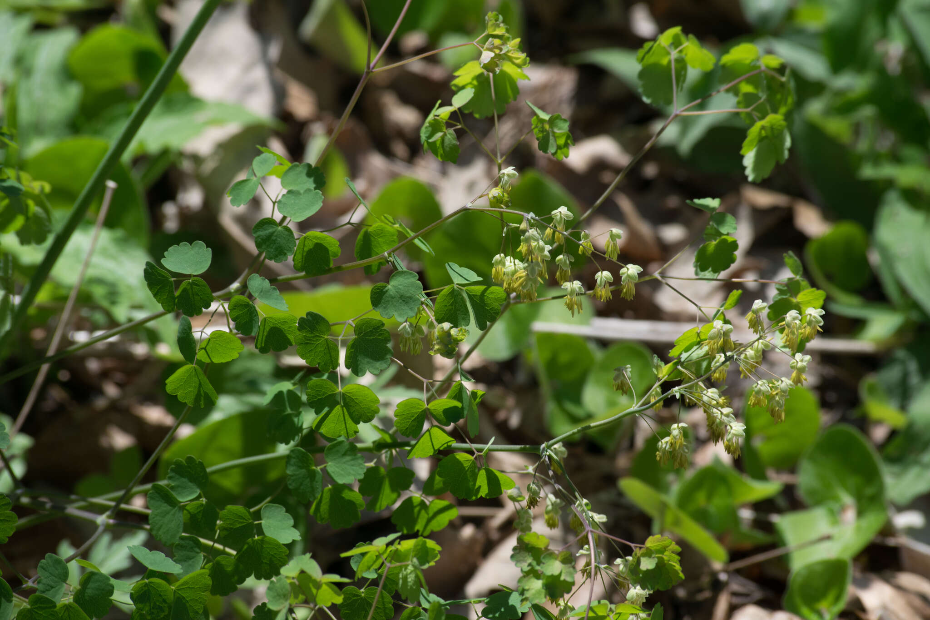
Give your best guess for how wide the green compound leaf at (485, 87) is. A rough figure will do. Tell me briefly.
Answer: It measures about 1 inch.
whats closer to the camera the broad green leaf at (672, 518) or the green compound leaf at (485, 87)
Tell me briefly.
Answer: Should be the green compound leaf.
From end to end, how long is the broad green leaf at (672, 518)? A rough figure will do. Tell me briefly.
Answer: Looks like 3 inches.
how long is the thing, the pale dry stick at (68, 310)
A rough figure will do. Tell me briefly.
Answer: Maybe 5 inches.
Can you tell how far the pale dry stick at (68, 310) is from the camera? A rough figure will do. Tell me briefly.
Answer: Depth: 18 inches.
